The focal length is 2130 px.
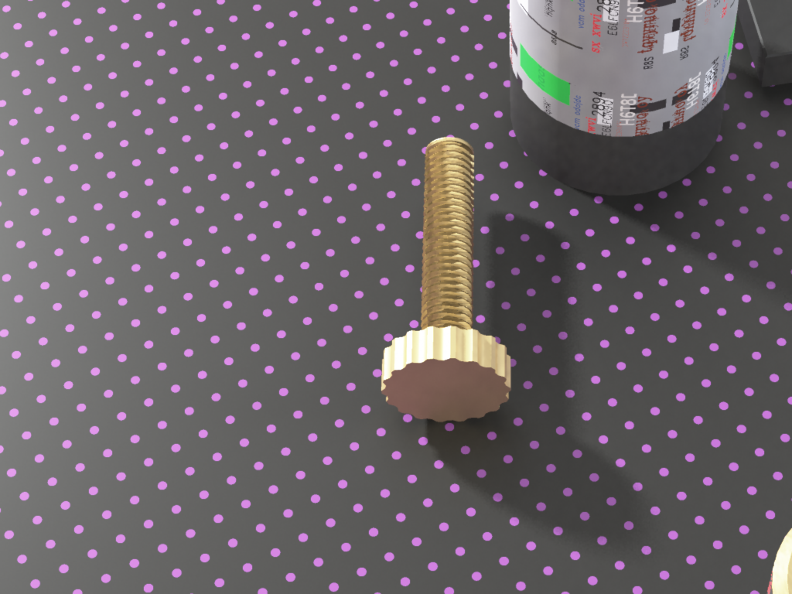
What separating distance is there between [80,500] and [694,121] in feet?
0.918

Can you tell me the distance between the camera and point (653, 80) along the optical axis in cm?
80.0

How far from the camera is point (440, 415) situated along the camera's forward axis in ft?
2.645

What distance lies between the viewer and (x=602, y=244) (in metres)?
0.850

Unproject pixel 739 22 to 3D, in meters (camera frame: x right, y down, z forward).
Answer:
(0.146, -0.117, 0.907)

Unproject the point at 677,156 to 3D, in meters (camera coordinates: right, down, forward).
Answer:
(0.112, -0.056, 0.849)

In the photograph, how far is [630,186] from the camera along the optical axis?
85.7 cm

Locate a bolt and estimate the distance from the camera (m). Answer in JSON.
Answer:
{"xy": [447, 342], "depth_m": 0.774}

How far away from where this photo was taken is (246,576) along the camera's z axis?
0.780 meters

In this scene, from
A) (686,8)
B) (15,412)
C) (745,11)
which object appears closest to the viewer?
(686,8)

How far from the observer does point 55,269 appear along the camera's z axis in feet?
2.808

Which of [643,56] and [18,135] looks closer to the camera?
[643,56]

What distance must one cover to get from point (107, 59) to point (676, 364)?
281 mm

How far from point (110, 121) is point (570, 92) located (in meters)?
0.203

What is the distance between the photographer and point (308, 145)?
88.3 centimetres

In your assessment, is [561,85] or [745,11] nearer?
[561,85]

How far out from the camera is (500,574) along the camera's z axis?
77.5 centimetres

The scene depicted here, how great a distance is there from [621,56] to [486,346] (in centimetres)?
11.8
